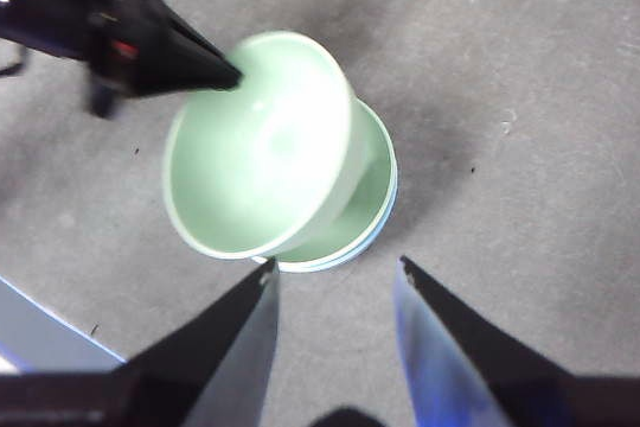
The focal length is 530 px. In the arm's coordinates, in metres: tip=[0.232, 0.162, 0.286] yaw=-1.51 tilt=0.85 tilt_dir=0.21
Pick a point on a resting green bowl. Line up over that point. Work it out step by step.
Resting green bowl: at (264, 163)
Spot straight below the gripper: (395, 381)
Gap right in the image ≈ -0.077 m
Gap up in the image ≈ 0.127 m
Image right, in the arm's axes = (cos(yaw), sin(yaw)) = (cos(-1.51), sin(-1.51)) = (0.061, -0.998)
Image up, in the arm's axes = (-sin(yaw), cos(yaw)) = (0.998, 0.061)
Move = gap right × image right + gap up × image up = -0.077 × (0.061, -0.998) + 0.127 × (0.998, 0.061) = (0.122, 0.085) m
Target = tip + move = (0.232, 0.162) + (0.122, 0.085) = (0.354, 0.247) m
Length of the move = √(0.122² + 0.085²) = 0.149 m
Lined up before the move (within 0.02 m)? 0.149 ≥ 0.02, so no
